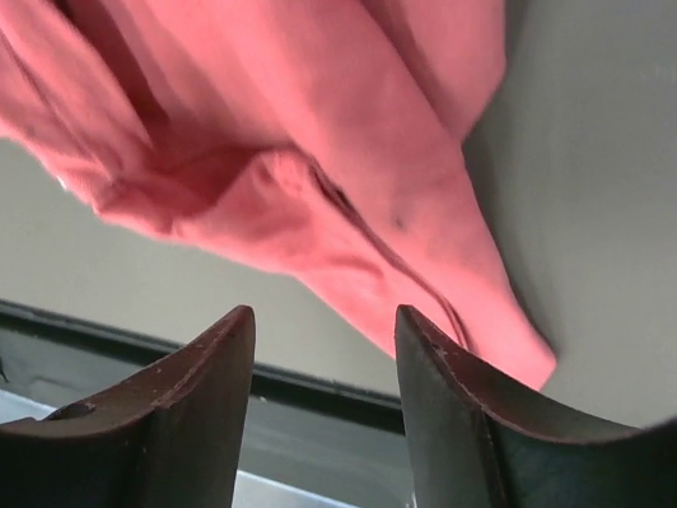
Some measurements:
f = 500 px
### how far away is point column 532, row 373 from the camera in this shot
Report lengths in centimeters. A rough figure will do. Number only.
21

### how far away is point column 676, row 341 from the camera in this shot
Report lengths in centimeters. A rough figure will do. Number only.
18

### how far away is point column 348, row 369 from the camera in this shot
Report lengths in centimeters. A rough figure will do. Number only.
27

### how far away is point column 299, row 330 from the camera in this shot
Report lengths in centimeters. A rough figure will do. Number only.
26

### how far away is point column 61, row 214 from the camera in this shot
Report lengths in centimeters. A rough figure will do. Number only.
26

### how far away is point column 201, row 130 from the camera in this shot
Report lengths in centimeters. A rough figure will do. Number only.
18

